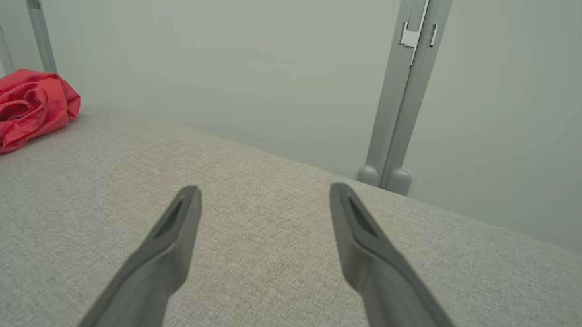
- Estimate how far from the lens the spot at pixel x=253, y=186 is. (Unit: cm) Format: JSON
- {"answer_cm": 31}
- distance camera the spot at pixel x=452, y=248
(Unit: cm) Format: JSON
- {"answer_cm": 26}
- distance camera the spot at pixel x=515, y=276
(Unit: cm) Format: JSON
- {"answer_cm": 24}
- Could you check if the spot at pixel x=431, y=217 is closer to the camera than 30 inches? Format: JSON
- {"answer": true}
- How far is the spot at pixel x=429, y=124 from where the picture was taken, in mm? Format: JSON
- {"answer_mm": 584}
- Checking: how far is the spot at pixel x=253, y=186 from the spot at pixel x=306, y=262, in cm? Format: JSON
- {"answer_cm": 10}
